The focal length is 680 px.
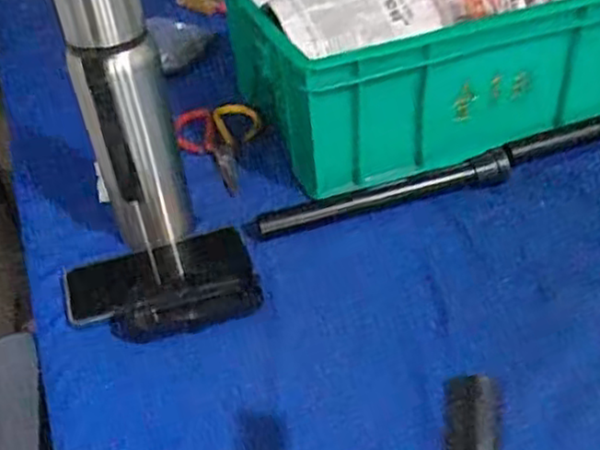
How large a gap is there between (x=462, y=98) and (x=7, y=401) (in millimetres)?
484

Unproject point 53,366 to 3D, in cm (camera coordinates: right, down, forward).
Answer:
(-19.2, 11.1, 51.8)

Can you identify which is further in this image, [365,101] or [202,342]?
[365,101]

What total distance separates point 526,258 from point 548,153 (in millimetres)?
157

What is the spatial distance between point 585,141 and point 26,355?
0.56 m

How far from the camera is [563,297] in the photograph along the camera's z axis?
0.54 meters

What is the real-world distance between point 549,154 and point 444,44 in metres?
0.16

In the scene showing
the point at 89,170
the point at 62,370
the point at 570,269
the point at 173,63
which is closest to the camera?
the point at 62,370

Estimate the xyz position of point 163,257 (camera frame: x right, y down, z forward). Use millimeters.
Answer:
(-121, 30, 601)

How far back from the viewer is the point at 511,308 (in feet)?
1.74

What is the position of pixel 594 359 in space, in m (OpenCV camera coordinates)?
(0.212, 0.098, 0.491)

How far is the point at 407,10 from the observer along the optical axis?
67.1 cm

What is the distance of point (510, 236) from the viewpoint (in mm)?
600

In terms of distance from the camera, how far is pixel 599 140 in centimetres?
69.8

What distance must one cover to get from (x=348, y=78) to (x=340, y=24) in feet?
0.26

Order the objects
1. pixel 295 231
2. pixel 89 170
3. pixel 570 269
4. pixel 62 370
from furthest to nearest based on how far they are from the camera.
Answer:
pixel 89 170
pixel 295 231
pixel 570 269
pixel 62 370

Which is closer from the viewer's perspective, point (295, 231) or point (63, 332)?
point (63, 332)

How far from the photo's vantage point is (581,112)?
0.72 meters

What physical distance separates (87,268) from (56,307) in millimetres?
52

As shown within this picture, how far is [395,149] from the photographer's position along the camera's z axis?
26.52 inches

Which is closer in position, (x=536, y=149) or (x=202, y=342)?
(x=202, y=342)

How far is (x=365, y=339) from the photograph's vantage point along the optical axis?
1.703ft

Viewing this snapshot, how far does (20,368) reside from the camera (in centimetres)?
55.2
